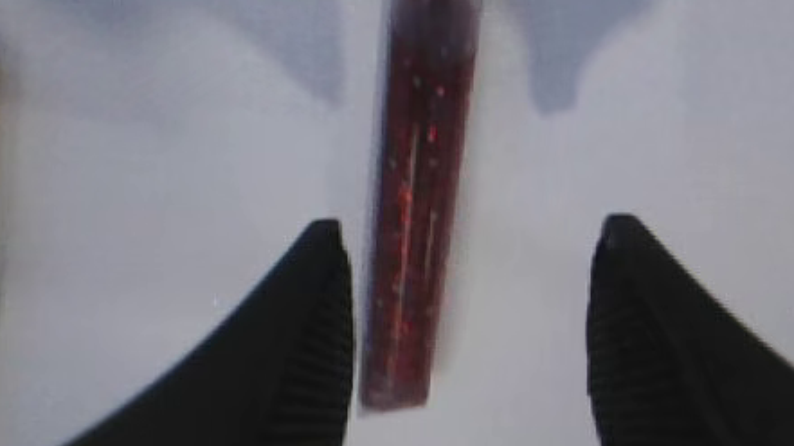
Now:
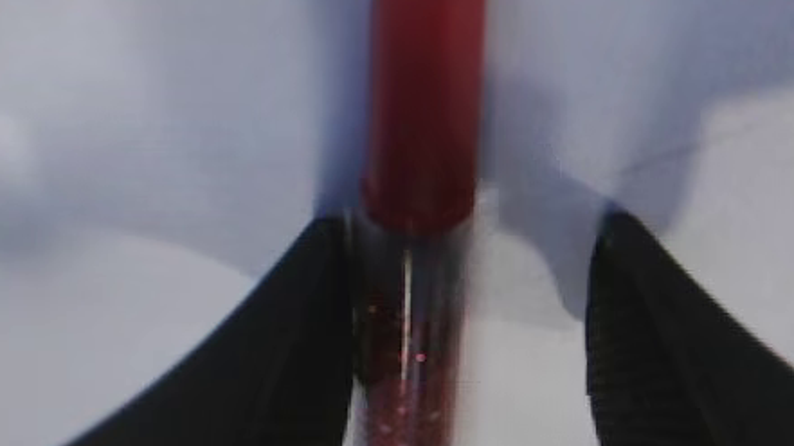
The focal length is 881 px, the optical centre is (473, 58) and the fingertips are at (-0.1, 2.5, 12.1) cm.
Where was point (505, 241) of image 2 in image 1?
[509, 32]
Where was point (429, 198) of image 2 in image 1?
out of view
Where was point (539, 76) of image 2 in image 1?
out of view
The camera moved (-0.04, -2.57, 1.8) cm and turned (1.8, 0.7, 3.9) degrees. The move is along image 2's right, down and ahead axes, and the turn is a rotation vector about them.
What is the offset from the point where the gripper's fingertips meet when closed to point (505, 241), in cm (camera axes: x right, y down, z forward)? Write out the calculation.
Match in image 1: (509, 32)
Lens distortion: small
Corrected for the turn = (509, 32) rotated by (-1.8, -0.7, -3.9) degrees = (497, 58)
Disparity in y = 58 - 241 = -183 px
Pixels from centre = 58 - 58 = 0 px
Depth = (focal length * move down - pixels from centre * move ahead) / disparity = (881 * (-2.57) - 0 * 1.8) / (-183) = (-2264.17 - 0) / (-183) = -2264.17 / (-183) = 12.4 cm
Right of the camera = (x - centre x) * depth / focal length = (505 - 473) * 12.4 / 881 = 0.5 cm
Down from the camera = (y - centre y) * depth / focal length = (241 - 58) * 12.4 / 881 = 2.6 cm
Offset = (right, down, depth) - fingertips = (0.5, 2.6, 12.4) - (-0.1, 2.5, 12.1) = (0.6, 0.1, 0.3) cm
Between the fingers? yes
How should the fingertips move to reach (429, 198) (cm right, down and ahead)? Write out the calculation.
Match in image 1: out of view, so can't triangulate
Depth by eye: about 10.4 cm
Right of the camera = (x - centre x) * depth / focal length = (429 - 473) * 10.4 / 881 = -0.5 cm
Down from the camera = (y - centre y) * depth / focal length = (198 - 58) * 10.4 / 881 = 1.7 cm
Offset = (right, down, depth) - fingertips = (-0.5, 1.7, 10.4) - (-0.1, 2.5, 12.1) = (-0.4, -0.8, -1.7) cm
Between the fingers? maybe
